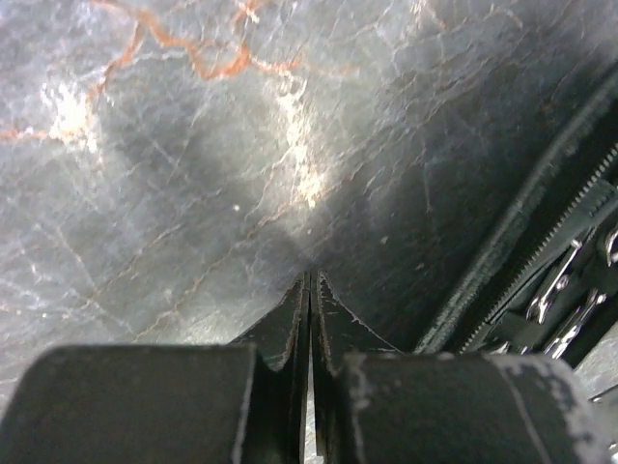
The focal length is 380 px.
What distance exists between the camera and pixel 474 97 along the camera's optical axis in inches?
5.58

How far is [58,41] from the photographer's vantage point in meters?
0.094

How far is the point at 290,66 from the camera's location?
11.5 cm

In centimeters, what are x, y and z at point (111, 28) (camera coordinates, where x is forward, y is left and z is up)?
(9.6, 5.2, 5.3)

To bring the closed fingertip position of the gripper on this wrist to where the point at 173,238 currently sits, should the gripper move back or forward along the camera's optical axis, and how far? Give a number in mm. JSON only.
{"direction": "back", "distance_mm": 23}

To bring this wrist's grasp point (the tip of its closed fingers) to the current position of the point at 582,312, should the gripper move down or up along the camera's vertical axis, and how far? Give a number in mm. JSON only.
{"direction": "down", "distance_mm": 31}

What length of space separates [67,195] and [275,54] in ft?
0.243

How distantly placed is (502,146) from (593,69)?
4.9 centimetres

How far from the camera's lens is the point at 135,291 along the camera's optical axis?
0.426 feet

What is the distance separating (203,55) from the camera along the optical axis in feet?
0.348

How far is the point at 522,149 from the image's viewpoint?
0.161m

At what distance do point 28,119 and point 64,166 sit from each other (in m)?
0.014

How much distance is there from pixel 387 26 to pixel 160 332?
0.132 metres

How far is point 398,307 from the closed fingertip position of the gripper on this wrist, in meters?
0.052

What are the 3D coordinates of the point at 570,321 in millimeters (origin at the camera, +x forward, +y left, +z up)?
(233, -159, -55)

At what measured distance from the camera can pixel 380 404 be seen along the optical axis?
0.031 m

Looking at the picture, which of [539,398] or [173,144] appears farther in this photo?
[173,144]

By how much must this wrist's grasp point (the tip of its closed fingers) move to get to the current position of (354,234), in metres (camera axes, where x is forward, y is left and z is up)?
(0.001, -0.018, 0.018)

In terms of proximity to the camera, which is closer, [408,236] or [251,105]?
[251,105]

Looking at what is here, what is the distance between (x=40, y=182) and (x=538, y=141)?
0.608 ft

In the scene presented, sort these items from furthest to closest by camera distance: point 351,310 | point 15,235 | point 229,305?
1. point 351,310
2. point 229,305
3. point 15,235

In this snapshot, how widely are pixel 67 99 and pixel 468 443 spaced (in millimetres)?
117

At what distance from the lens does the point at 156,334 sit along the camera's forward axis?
0.460 feet

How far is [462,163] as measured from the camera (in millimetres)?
153

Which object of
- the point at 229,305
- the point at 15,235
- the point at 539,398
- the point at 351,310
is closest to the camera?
the point at 539,398

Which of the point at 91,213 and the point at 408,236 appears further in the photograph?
the point at 408,236

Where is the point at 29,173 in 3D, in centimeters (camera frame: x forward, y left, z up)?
(10.4, 7.9, 1.7)
